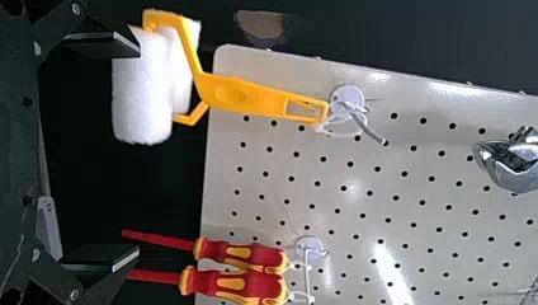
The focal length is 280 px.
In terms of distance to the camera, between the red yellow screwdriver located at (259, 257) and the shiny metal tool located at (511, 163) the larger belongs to the red yellow screwdriver.
